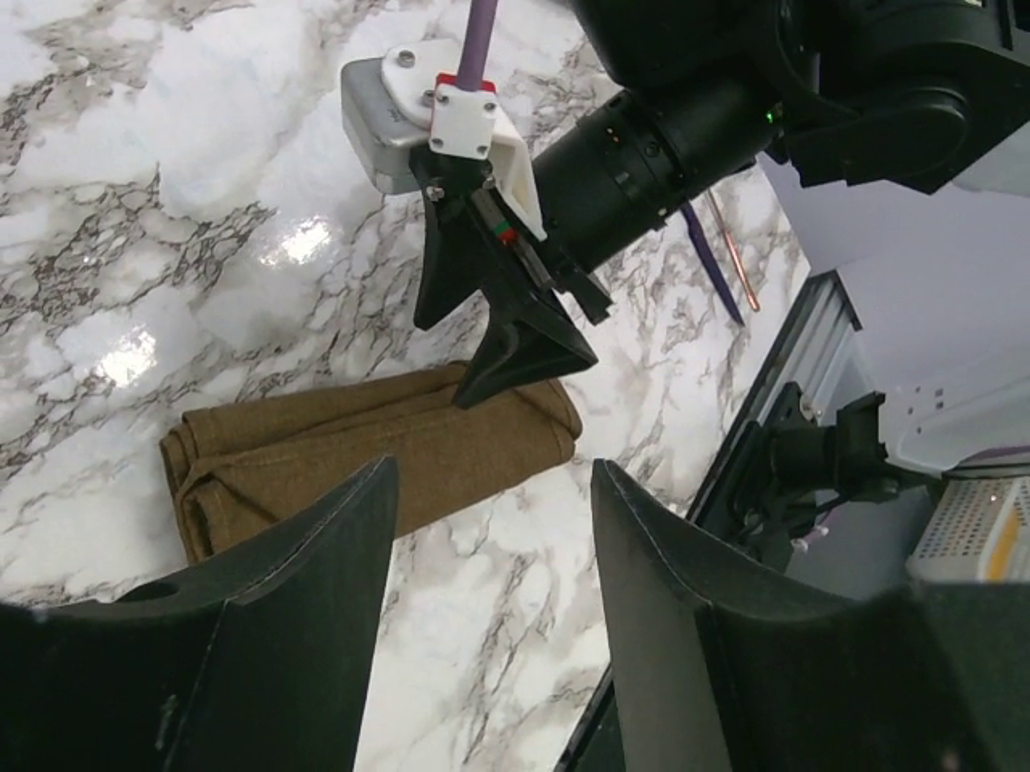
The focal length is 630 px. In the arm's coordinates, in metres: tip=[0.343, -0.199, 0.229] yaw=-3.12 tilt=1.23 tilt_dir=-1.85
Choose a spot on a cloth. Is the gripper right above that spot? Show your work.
Cloth: pixel (248, 462)
Where the gripper would land: (251, 511)
Gap right in the picture ≈ -0.005 m
Gap up in the picture ≈ 0.021 m
Picture right, in the arm's axes = (cos(yaw), sin(yaw)) = (cos(-3.12), sin(-3.12)) = (-1.000, -0.022)
Picture up, in the arm's axes = (-sin(yaw), cos(yaw)) = (0.022, -1.000)
Move = gap right × picture right + gap up × picture up = -0.005 × (-1.000, -0.022) + 0.021 × (0.022, -1.000) = (0.005, -0.021) m
New position = tip + move = (0.343, -0.199) + (0.005, -0.021) = (0.348, -0.220) m
Length of the move = √(0.005² + (-0.021)²) = 0.022 m
Lined up (within 0.02 m)? 0.022 ≥ 0.02, so no
